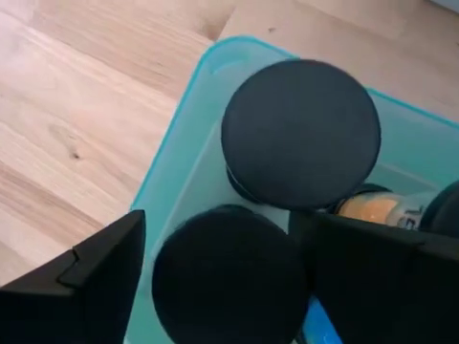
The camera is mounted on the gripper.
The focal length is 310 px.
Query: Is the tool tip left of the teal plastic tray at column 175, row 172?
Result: No
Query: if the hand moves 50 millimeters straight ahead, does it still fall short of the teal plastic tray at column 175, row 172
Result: Yes
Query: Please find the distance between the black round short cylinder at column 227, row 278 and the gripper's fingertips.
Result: 2.7 centimeters
